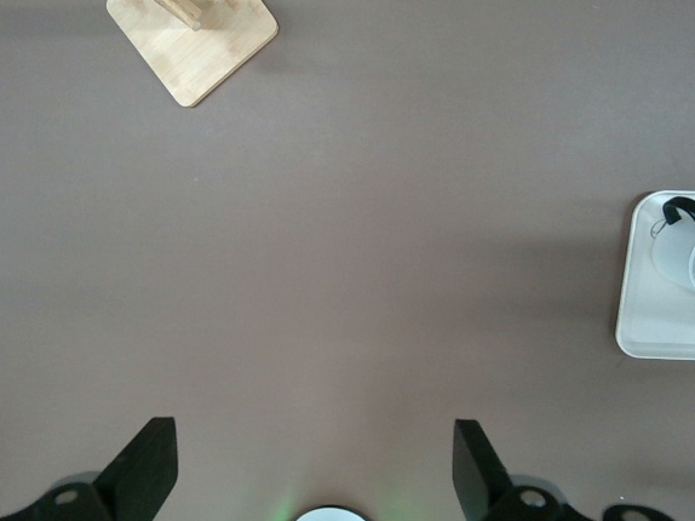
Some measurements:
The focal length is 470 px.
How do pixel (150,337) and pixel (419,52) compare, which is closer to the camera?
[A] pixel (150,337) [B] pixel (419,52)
B
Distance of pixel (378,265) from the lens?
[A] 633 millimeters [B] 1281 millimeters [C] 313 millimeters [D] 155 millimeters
A
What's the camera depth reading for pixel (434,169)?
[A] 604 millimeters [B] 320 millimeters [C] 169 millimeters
A
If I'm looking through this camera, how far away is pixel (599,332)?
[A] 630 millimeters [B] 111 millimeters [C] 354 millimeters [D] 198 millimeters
A
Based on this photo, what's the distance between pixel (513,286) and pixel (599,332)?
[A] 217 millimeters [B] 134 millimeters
B
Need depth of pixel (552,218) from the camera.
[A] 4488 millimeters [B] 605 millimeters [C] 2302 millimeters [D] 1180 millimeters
B
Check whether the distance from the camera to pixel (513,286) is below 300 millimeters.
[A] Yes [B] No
B
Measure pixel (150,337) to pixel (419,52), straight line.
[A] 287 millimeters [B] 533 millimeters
B
